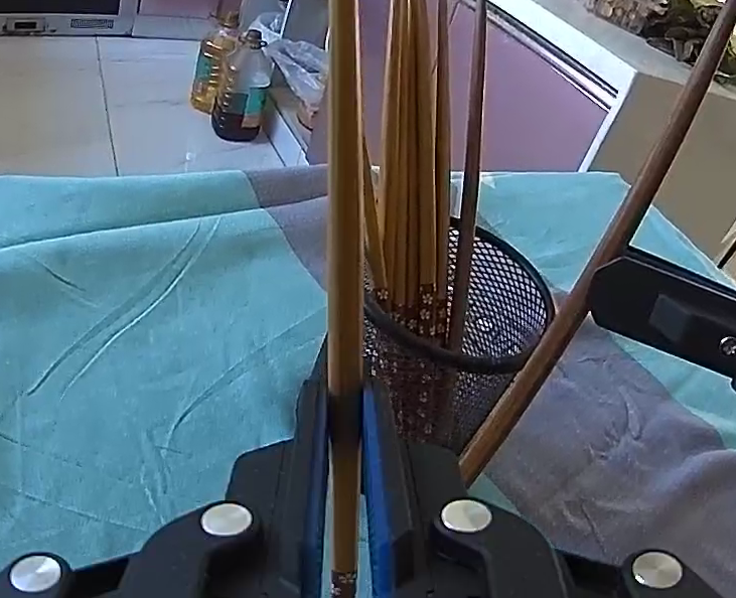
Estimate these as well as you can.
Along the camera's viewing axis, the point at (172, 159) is 1623 millimetres out.
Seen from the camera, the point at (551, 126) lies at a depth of 845 millimetres.
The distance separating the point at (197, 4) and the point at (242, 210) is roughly 2146 millimetres.
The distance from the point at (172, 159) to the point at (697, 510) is 1591 millimetres.
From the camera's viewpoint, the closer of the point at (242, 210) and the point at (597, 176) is the point at (242, 210).
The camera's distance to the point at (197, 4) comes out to 2131 millimetres.
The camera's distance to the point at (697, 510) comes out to 297 millimetres.
